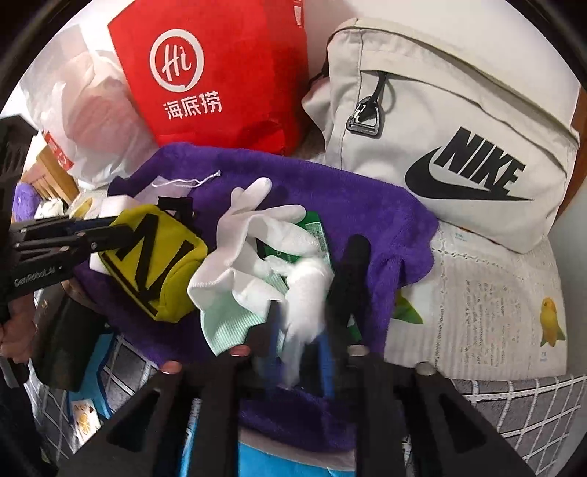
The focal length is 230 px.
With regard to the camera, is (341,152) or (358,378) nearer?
(358,378)

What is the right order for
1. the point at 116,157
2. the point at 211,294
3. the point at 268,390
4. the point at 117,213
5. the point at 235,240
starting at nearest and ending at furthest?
the point at 268,390 < the point at 211,294 < the point at 235,240 < the point at 117,213 < the point at 116,157

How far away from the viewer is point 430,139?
146mm

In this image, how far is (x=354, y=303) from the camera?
15.6 centimetres

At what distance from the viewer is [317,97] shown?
200 millimetres

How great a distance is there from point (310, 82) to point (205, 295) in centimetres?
26.8

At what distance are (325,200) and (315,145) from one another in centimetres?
11.7

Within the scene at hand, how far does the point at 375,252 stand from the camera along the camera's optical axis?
0.553 ft

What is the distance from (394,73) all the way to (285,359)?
0.223 meters

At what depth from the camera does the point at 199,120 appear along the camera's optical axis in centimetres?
22.4

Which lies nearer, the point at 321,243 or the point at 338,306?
the point at 338,306

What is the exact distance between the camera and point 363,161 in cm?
18.9

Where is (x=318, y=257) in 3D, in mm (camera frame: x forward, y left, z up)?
(170, -15, -6)

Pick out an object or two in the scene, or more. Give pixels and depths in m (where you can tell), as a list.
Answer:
- pale green cloth [228,327]: 0.132 m
- beige Nike bag [459,132]: 0.132 m
- green packet [312,228]
- white glove [253,235]: 0.151 m

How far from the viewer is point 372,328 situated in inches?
5.08

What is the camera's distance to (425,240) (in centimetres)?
16.5

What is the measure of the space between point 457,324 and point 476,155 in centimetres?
14.4

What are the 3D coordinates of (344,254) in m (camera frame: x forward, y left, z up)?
(0.182, -0.038, -0.004)
